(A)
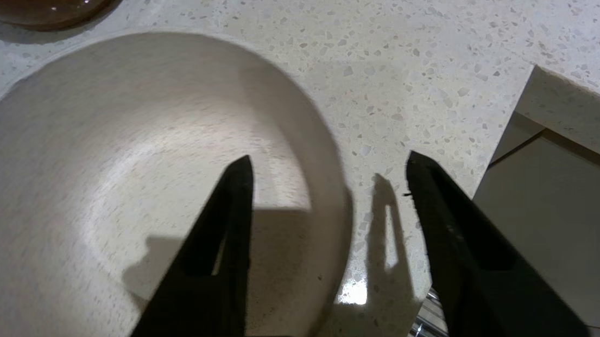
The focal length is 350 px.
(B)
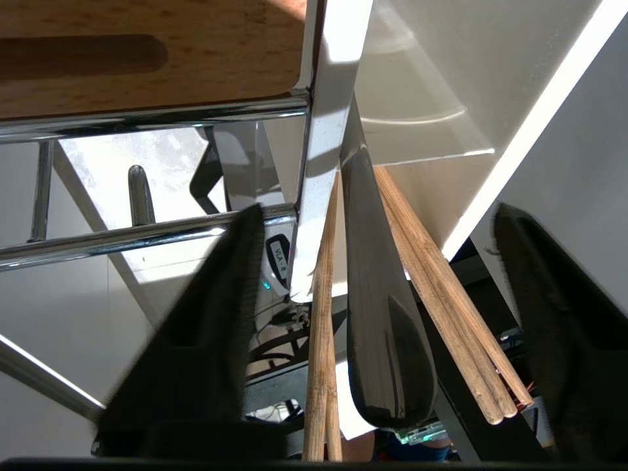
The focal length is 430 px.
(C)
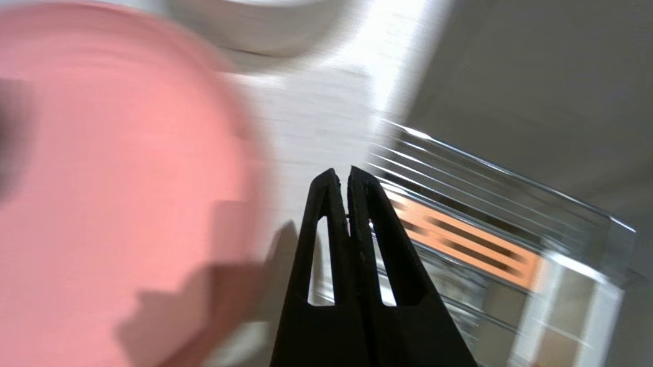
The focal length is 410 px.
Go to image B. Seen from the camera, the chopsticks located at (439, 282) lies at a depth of 18.3 cm.
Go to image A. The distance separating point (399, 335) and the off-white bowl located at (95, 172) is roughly 15.1 cm.
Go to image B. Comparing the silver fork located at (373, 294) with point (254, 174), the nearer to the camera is the silver fork located at (373, 294).
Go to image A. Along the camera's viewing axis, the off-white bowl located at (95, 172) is 16.2 cm out.
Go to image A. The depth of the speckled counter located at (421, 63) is 19.5 cm.
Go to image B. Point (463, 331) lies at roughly 17.8 cm from the camera.
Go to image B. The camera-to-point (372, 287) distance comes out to 9.6 cm.
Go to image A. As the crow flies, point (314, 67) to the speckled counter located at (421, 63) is 5.8 cm.
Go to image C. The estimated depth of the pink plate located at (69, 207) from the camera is 19.9 cm.
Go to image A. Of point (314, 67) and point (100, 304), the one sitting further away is point (314, 67).
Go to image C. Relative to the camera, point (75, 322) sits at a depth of 18.3 cm.
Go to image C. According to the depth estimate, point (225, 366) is 18.9 cm from the camera.
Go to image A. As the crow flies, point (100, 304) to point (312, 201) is 9.8 cm.
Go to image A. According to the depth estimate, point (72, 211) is 15.6 cm from the camera.
